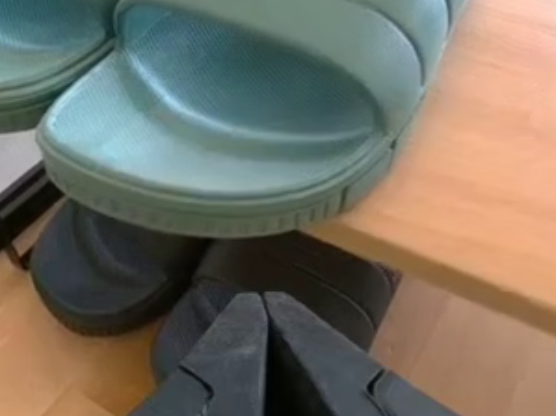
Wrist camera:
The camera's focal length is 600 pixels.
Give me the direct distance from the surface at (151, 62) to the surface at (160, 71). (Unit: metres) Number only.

0.005

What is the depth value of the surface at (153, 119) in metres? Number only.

0.184

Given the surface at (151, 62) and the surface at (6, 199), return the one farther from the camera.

surface at (6, 199)

